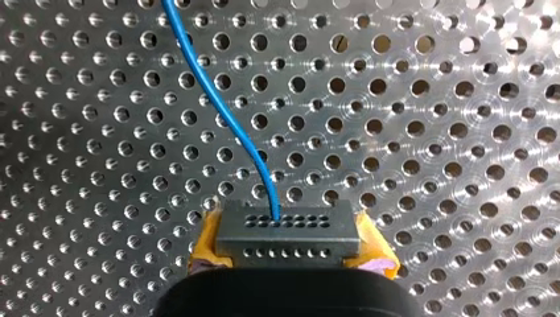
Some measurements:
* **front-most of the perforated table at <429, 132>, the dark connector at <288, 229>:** the dark connector
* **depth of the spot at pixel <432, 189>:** 21 centimeters
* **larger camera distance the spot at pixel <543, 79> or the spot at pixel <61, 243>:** the spot at pixel <61, 243>
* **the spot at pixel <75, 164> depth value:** 24 centimeters
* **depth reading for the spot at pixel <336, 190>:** 22 centimeters
